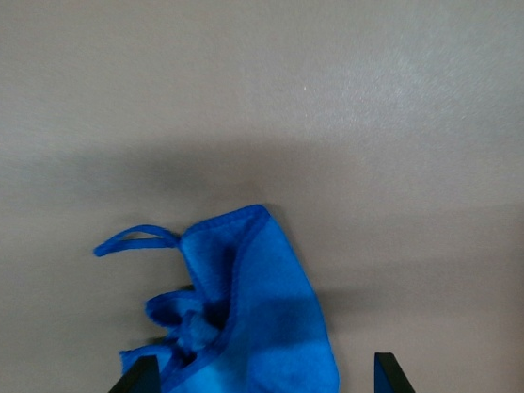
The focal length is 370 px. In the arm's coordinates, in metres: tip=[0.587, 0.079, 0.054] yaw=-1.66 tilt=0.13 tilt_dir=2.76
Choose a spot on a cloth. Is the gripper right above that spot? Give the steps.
Cloth: at (261, 350)
Where the gripper would land: (273, 314)
Error right in the picture ≈ -0.007 m
Error up in the picture ≈ -0.021 m
Picture right, in the arm's axes = (cos(yaw), sin(yaw)) = (cos(-1.66), sin(-1.66)) = (-0.089, -0.996)
Picture up, in the arm's axes = (-sin(yaw), cos(yaw)) = (0.996, -0.089)
Move = error right × picture right + error up × picture up = -0.007 × (-0.089, -0.996) + (-0.021) × (0.996, -0.089) = (-0.020, 0.009) m
New position = tip + move = (0.587, 0.079) + (-0.020, 0.009) = (0.567, 0.088) m
Length of the move = √((-0.020)² + 0.009²) = 0.022 m
Lined up (within 0.02 m)? 0.022 ≥ 0.02, so no
